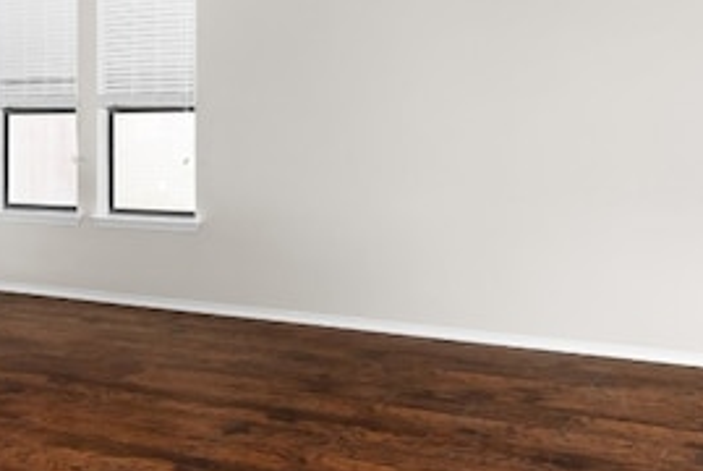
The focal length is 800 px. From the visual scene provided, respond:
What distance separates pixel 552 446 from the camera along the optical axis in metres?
3.06

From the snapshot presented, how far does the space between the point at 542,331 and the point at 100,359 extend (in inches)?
91.1

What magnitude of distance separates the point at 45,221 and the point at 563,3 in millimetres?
4065

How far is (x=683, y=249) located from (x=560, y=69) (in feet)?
3.66

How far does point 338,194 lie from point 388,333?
0.87 metres

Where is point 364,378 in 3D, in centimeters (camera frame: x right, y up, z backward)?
(9, -66, -400)

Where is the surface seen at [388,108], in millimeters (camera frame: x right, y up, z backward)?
(228, 752, -4648)

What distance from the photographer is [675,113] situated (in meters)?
3.78

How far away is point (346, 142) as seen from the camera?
4830 millimetres

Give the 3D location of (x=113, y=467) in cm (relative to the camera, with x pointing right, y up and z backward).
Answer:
(-81, -79, -312)

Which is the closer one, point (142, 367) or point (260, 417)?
point (260, 417)

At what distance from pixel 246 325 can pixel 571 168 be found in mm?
2227

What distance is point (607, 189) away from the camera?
4015 millimetres

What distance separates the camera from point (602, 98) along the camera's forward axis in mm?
3956

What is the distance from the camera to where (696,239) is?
12.5 feet

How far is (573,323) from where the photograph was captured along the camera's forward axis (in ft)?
13.9

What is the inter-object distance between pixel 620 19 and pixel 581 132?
618 mm

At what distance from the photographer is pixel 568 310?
423cm

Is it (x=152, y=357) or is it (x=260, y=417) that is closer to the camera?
(x=260, y=417)

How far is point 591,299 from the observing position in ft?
13.6
